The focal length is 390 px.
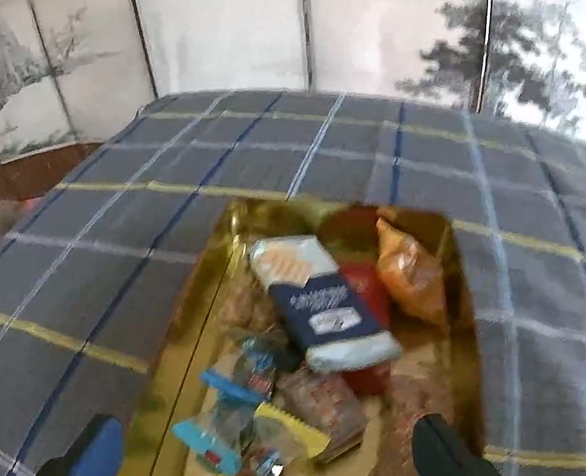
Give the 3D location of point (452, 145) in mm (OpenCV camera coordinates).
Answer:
(212, -130, 487)

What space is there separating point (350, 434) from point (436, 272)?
13.4cm

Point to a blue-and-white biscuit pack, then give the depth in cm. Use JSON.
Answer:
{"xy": [321, 305], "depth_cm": 23.2}

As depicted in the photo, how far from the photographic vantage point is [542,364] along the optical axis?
229 millimetres

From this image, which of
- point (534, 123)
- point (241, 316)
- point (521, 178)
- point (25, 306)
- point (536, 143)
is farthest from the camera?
point (534, 123)

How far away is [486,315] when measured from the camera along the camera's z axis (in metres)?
0.267

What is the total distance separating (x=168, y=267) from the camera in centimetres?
32.5

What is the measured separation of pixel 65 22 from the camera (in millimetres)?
1056

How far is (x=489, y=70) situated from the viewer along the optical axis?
90.0 cm

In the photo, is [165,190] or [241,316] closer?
[241,316]

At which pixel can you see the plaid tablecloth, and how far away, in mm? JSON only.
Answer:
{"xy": [557, 324], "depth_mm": 255}

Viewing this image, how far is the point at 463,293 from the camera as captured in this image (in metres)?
0.228

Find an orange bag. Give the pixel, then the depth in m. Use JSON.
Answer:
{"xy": [410, 273], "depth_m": 0.254}

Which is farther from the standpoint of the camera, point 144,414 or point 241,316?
point 241,316

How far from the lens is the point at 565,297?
0.906ft

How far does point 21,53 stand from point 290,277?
158.1 centimetres

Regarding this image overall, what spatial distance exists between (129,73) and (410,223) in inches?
47.21

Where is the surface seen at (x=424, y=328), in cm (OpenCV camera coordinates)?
(9.4, 6.1, 26.1)

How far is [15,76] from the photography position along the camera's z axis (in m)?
1.208

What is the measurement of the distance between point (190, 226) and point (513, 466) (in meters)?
0.333
